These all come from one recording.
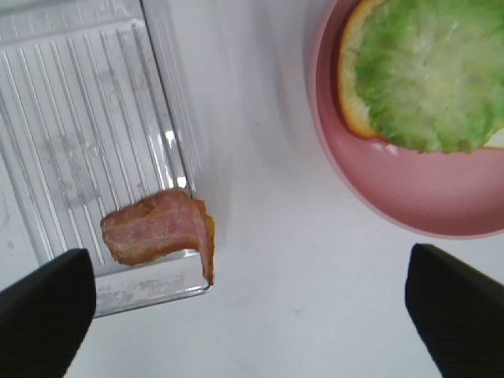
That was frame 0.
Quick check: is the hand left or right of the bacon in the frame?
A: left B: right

B

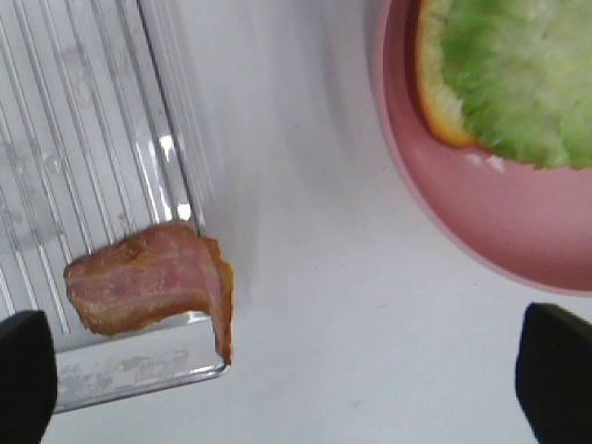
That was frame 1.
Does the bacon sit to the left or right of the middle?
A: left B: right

A

